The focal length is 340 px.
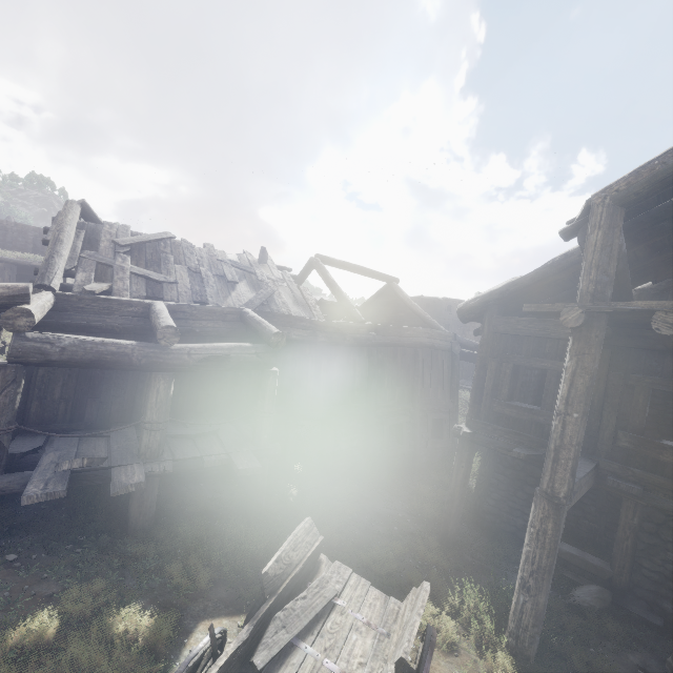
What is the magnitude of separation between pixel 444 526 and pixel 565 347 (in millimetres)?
5310

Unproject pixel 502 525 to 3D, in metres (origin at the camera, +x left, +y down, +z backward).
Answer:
(-4.82, 5.49, -9.79)

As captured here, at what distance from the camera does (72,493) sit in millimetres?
7105

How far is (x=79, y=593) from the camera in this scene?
452cm

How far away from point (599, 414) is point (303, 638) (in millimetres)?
6554

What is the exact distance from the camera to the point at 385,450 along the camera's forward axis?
499 inches

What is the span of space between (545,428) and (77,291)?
37.3 ft

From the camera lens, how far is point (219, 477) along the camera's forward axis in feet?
30.9

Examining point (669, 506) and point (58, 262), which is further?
point (58, 262)

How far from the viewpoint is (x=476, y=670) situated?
4957 mm

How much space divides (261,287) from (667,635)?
13.4m

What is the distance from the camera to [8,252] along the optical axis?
23891mm

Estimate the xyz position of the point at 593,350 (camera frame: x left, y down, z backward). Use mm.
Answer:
(-3719, 205, -4867)

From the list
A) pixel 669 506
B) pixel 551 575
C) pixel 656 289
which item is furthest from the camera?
pixel 656 289

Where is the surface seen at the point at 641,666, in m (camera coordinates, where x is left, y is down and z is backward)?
(-5.39, 5.82, -5.94)

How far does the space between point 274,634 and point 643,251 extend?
31.8ft

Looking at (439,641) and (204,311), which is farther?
(204,311)

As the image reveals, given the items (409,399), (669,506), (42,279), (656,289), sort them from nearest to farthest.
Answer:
(669,506) → (42,279) → (656,289) → (409,399)

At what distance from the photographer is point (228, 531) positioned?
652 cm

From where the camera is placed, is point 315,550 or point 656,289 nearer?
point 315,550

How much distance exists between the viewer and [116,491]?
5.51 meters

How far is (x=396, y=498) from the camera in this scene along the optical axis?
10672mm

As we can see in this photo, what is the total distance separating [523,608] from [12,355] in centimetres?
891
